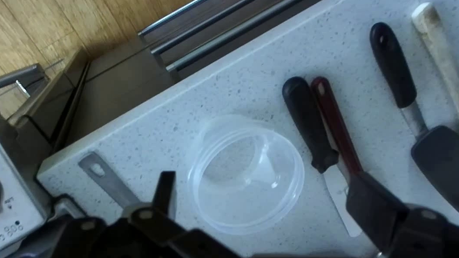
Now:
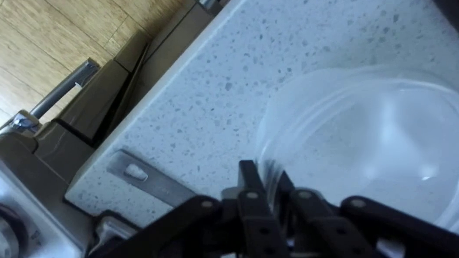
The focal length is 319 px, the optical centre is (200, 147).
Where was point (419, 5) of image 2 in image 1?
[284, 113]
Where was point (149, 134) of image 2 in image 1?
[116, 146]
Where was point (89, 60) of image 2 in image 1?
[38, 65]
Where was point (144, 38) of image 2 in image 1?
[85, 56]
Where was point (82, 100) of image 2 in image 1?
[43, 104]
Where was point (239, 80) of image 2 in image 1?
[182, 126]
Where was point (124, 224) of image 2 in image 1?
[75, 206]
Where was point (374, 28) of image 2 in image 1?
[261, 119]
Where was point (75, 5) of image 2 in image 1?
[23, 4]
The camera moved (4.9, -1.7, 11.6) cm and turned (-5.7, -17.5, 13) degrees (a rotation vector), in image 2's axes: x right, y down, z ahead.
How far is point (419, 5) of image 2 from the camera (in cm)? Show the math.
Match in image 1: (284, 113)
Lens distortion: small
Corrected for the turn = (284, 113) rotated by (5.7, 17.5, -13) degrees = (387, 40)
Parallax in y = 40 - 5 = 35 px
Pixels from centre = 40 - 147 = -107 px
Depth = (focal length * move down - pixels from centre * move ahead) / parallax = (319 * (-1.7) - (-107) * 11.6) / 35 = (-542.3 - (-1241.2)) / 35 = 698.9 / 35 = 20.0 cm
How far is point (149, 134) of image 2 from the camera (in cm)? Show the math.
Match in image 1: (116, 146)
Lens distortion: small
Corrected for the turn = (116, 146) rotated by (5.7, 17.5, -13) degrees = (213, 122)
Parallax in x = 213 - 149 = 64 px
Pixels from centre = 213 - 200 = 13 px
Depth = (focal length * move right - pixels from centre * move ahead) / parallax = (319 * 4.9 - 13 * 11.6) / 64 = (1563.1 - 150.8) / 64 = 1412.3 / 64 = 22.1 cm
